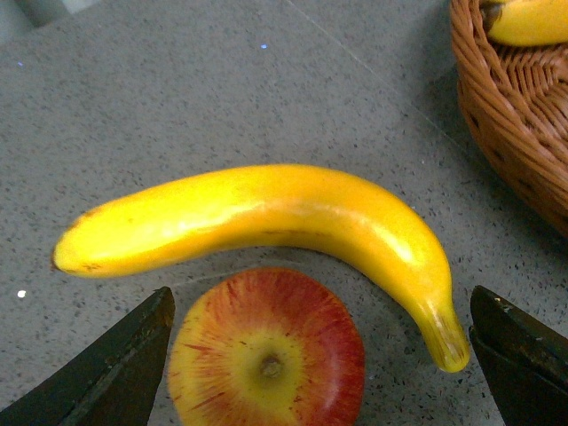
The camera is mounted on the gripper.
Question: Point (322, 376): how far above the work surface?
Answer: 61 mm

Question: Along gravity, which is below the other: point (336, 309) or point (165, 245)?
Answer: point (165, 245)

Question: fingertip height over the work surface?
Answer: 74 mm

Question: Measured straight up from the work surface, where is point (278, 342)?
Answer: 61 mm

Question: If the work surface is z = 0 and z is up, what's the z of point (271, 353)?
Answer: 61 mm

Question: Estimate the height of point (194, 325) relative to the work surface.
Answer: 61 mm

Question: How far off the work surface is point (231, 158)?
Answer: 0 mm

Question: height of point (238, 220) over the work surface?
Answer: 33 mm

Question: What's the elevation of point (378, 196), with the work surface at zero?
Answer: 37 mm

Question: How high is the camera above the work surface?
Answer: 176 mm

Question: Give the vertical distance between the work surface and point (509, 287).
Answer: 0 mm

